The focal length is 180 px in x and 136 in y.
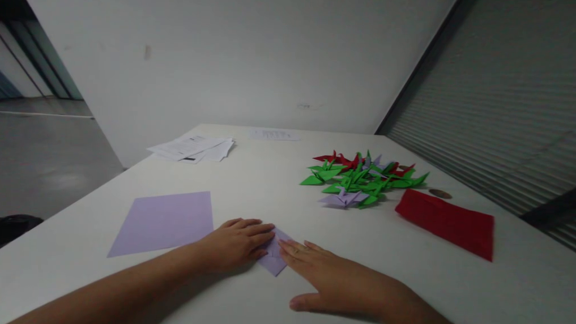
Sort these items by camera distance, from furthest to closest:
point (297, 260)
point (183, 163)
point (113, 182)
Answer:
point (183, 163), point (113, 182), point (297, 260)

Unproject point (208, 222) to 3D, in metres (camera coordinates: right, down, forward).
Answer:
(-0.185, 0.187, 0.385)

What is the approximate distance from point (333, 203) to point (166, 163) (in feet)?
1.867

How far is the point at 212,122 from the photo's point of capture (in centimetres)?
108.5

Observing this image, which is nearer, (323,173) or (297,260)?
(297,260)

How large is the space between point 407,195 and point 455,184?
0.267m

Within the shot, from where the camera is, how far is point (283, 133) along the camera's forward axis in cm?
103.6

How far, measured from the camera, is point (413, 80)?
109.8cm

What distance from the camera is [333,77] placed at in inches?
45.89

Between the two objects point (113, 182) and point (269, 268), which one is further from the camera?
point (113, 182)

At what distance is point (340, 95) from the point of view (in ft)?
3.910

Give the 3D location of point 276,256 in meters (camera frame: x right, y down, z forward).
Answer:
(-0.025, 0.247, 0.350)

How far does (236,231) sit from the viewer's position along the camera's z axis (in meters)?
0.333

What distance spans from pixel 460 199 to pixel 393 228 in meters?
0.311

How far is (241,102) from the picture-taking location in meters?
1.110

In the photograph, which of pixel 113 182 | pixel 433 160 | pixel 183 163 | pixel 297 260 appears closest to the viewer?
pixel 297 260

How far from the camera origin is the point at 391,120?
3.971ft

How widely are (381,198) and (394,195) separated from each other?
4.0cm

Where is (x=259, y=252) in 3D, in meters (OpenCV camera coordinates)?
(-0.056, 0.226, 0.327)

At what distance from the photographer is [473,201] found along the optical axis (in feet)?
2.097

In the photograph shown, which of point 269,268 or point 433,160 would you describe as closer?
point 269,268

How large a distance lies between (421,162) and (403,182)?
0.337 m

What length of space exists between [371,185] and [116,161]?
1.696 m
